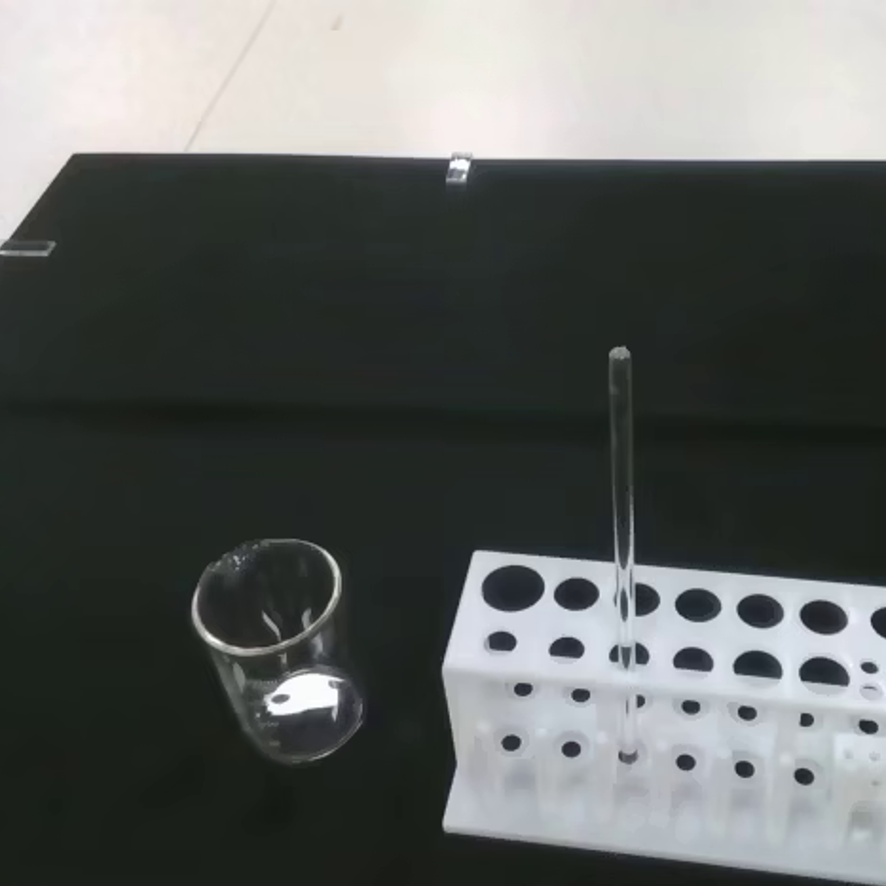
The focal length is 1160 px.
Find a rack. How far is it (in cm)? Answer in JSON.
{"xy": [706, 759], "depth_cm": 56.2}
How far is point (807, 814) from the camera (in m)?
0.546
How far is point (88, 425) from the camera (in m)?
0.766
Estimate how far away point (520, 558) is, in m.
0.559
